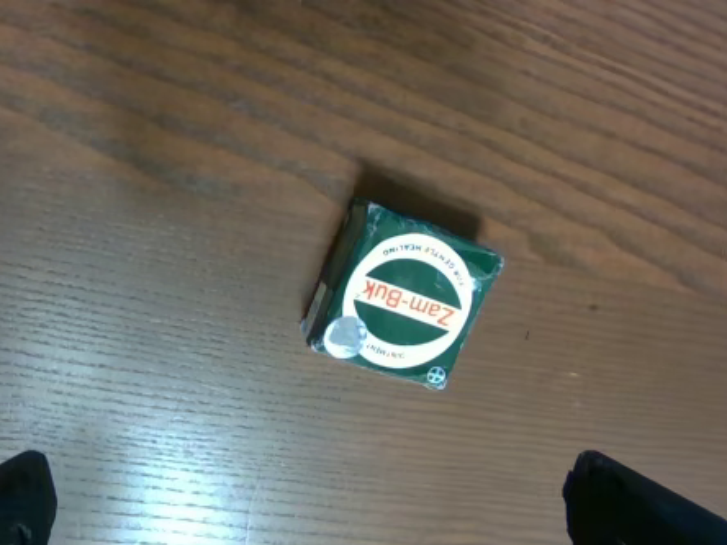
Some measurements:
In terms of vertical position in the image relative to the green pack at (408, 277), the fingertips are further down.
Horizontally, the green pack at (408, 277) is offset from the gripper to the right.
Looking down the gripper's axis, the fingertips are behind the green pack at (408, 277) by 12.2cm.
